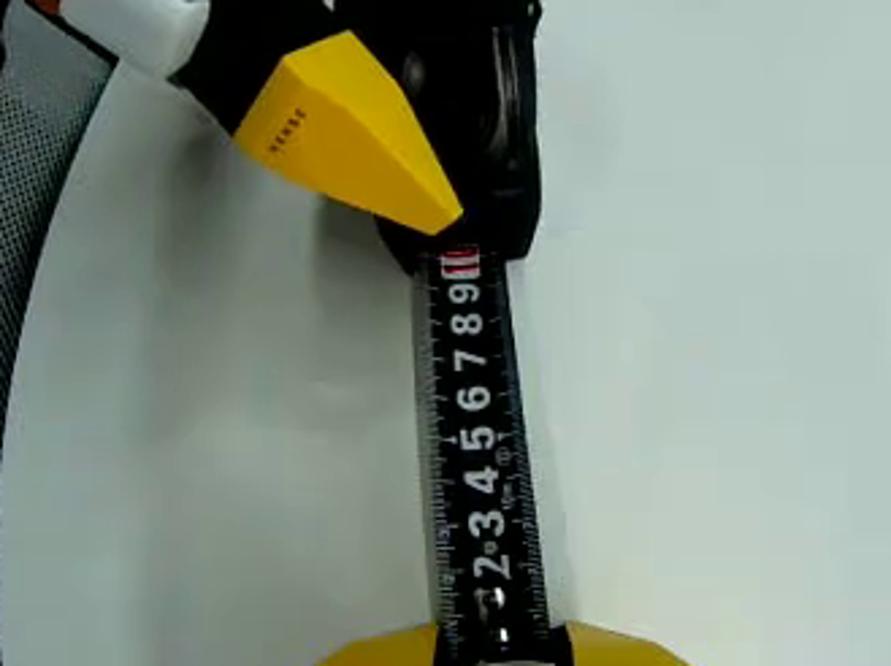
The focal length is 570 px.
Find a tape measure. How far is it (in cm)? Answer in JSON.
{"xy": [491, 602], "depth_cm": 11.6}
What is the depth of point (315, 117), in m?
0.100
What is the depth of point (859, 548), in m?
0.128
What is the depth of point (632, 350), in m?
0.152
